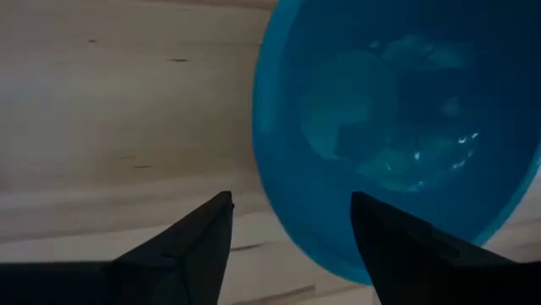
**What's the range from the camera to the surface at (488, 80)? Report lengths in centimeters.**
15.4 centimeters

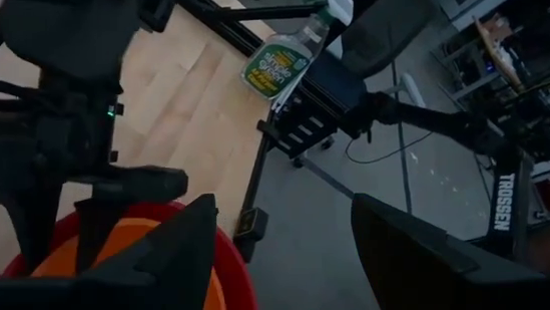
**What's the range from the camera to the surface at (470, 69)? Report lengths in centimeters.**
408.9 centimeters

